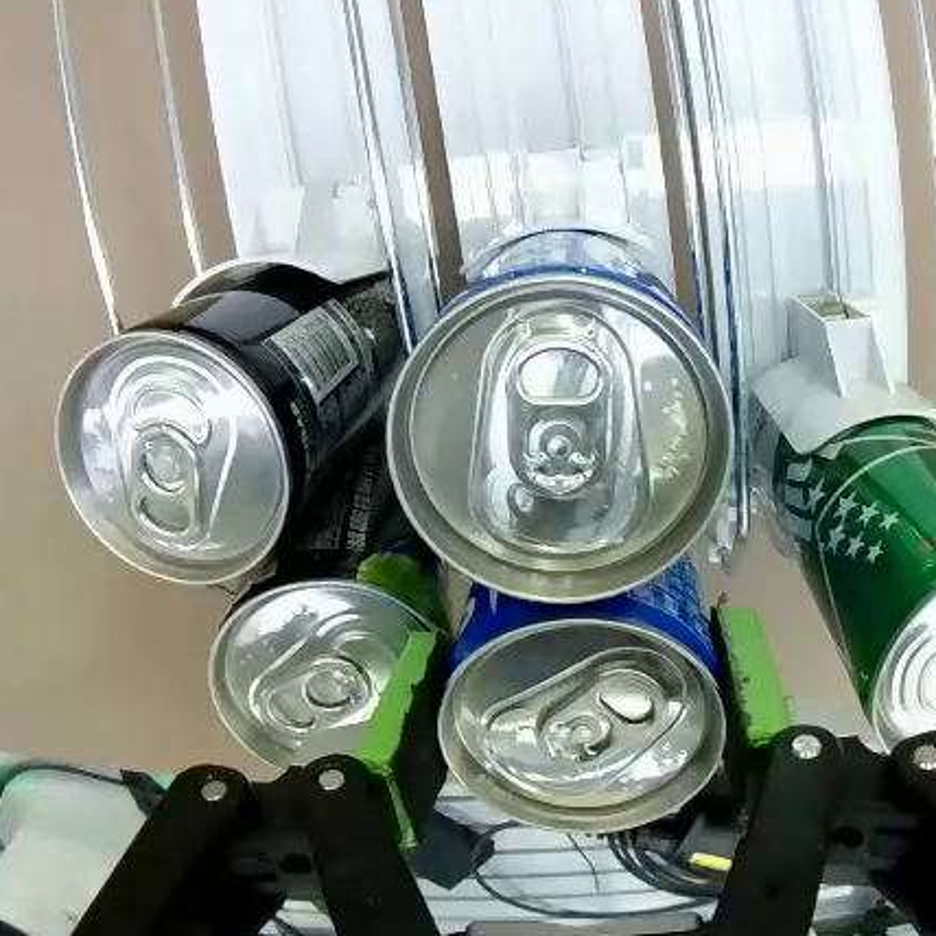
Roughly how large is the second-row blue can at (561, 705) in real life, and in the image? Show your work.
Real size ≈ 4.8 cm
Edges: (439, 721), (717, 685)
Size in the image = √((717 − 439)² + (721 − 685)²) = 280 px
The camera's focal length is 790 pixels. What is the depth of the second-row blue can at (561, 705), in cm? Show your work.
Distance = focal length × real size / size in the image = 790 × 4.8 / 280 = 13.5 cm
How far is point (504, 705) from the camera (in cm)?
13.2
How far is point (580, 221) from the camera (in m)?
0.23
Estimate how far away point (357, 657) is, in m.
0.16
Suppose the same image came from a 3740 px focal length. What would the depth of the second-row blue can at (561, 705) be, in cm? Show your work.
Distance = focal length × real size / size in the image = 3740 × 4.8 / 280 = 64.1 cm
